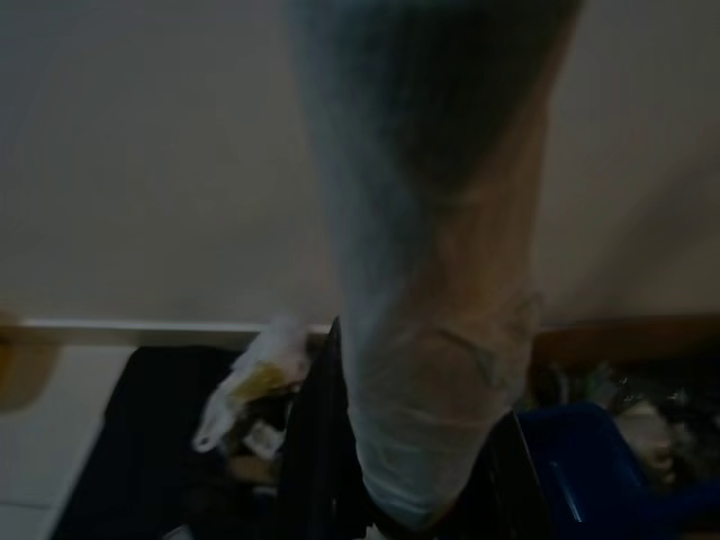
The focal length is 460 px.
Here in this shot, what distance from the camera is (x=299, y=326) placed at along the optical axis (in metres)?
0.849

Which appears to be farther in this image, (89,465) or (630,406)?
(89,465)

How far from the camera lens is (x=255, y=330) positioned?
34.91 inches

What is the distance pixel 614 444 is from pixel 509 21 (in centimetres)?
61.7

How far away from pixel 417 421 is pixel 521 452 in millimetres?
20

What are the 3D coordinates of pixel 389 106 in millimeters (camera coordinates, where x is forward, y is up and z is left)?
(44, 15, -2)

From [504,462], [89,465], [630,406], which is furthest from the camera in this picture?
[89,465]

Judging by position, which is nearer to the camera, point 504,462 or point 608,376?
point 504,462

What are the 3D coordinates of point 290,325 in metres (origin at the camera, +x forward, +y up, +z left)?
(0.844, -0.106, 0.138)

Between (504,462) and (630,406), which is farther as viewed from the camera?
(630,406)

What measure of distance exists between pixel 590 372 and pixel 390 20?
81.7cm

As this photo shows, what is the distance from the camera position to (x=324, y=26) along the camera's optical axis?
0.038 meters

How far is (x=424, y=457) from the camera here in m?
0.060

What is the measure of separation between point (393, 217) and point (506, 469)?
42mm

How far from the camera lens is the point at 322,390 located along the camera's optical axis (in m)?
0.075

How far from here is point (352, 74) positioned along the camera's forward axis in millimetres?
42

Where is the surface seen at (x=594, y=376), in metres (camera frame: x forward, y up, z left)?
(0.727, -0.172, -0.361)

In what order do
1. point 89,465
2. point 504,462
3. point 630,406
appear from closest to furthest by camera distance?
1. point 504,462
2. point 630,406
3. point 89,465

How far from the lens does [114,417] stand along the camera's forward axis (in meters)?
0.903

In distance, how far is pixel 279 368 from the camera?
0.774 metres

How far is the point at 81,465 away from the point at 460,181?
105.4cm

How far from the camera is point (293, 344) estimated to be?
816mm

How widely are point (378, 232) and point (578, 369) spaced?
813 millimetres
